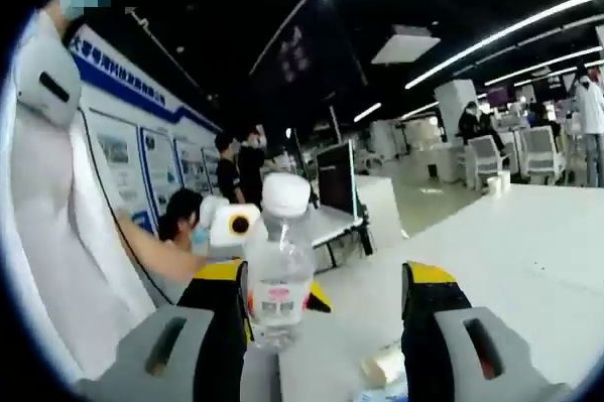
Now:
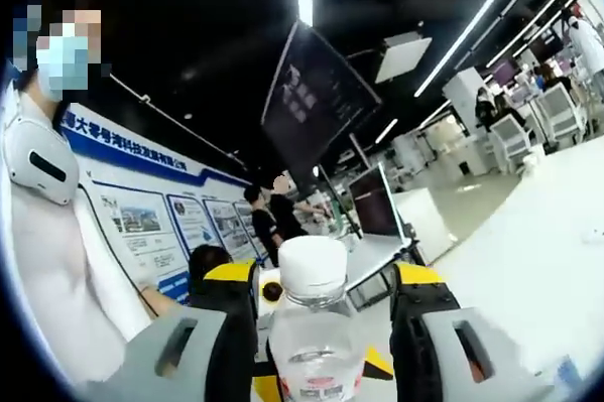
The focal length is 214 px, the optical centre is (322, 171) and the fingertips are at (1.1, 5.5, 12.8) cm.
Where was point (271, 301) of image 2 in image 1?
[241, 232]
